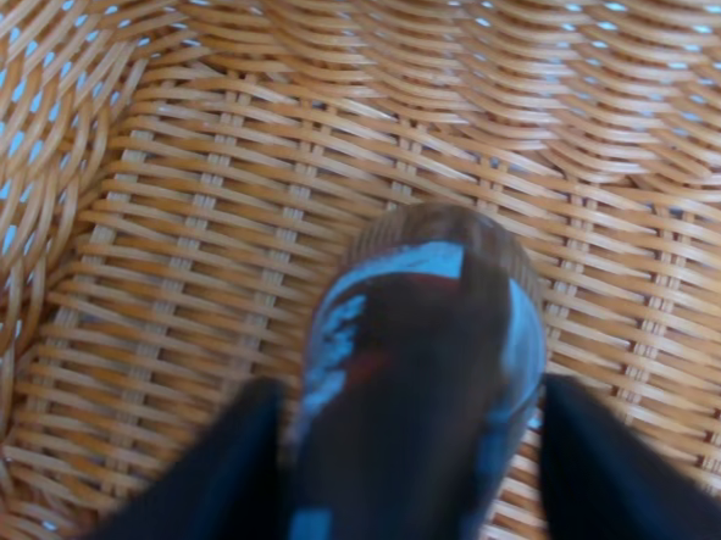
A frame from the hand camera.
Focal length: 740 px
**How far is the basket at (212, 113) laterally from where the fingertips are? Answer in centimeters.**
4.7 centimetres to the left

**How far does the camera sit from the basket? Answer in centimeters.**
approximately 19.6 centimetres

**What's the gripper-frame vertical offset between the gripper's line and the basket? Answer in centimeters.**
3.1 centimetres up

